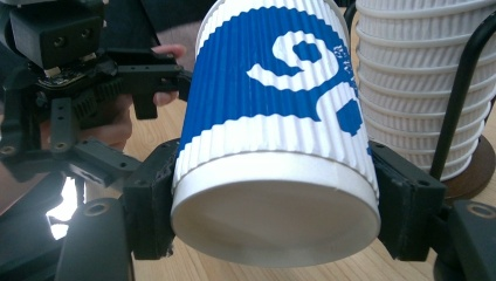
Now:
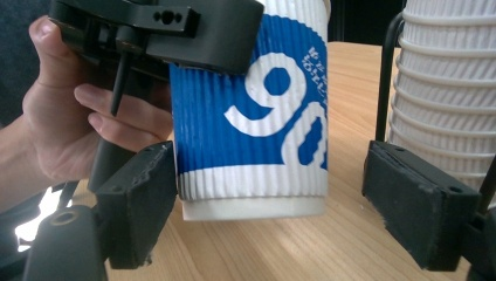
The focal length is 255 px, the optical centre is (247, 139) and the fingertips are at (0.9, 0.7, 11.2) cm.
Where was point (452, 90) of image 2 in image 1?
[398, 77]
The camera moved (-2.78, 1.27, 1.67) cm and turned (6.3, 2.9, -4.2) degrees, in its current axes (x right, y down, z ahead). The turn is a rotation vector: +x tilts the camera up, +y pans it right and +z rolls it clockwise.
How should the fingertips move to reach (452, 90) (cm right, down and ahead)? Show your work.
Match in image 1: (398, 77)
Lens distortion: small
With the camera's turn undone = (398, 77) rotated by (-6.3, -2.9, 4.2) degrees = (382, 117)
Shift in x = 382 − 452 = -70 px
Pixels from centre = 382 − 247 = 135 px
Depth = (focal length × move right − pixels from centre × move ahead) / shift = (255 × (-2.78) − 135 × 1.67) / (-70) = (-708.9 − 225.45) / (-70) = -934.35 / (-70) = 13.3 cm
Right of the camera = (x − centre x) × depth / focal length = (452 − 247) × 13.3 / 255 = 10.7 cm
Down from the camera = (y − centre y) × depth / focal length = (90 − 139) × 13.3 / 255 = -2.6 cm
Offset = (right, down, depth) − fingertips = (10.7, -2.6, 13.3) − (0.9, 0.7, 11.2) = (9.8, -3.3, 2.1) cm
Would closing now pinch that exact spot? no
